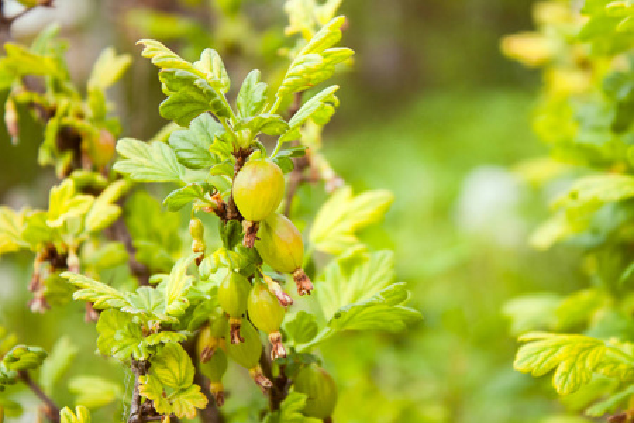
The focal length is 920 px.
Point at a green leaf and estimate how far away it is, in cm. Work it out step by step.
Position in the image: (378, 312)
Endpoints: (328, 322), (417, 310)
Size in pixels = √((417 − 328)² + (322 − 310)²) = 90 px
Real size ≈ 2.5 cm
Depth = focal length × real size / size in pixels = 920 × 2.5 / 90 = 25.6 cm
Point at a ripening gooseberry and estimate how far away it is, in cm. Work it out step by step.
Position in the image: (257, 193)
Endpoints: (245, 246), (265, 160)
Size in pixels = √((265 − 245)² + (246 − 160)²) = 88 px
Real size ≈ 2.2 cm
Depth = focal length × real size / size in pixels = 920 × 2.2 / 88 = 23.0 cm
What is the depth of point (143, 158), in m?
0.249
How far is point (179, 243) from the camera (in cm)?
31.6
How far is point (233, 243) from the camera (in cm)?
23.8
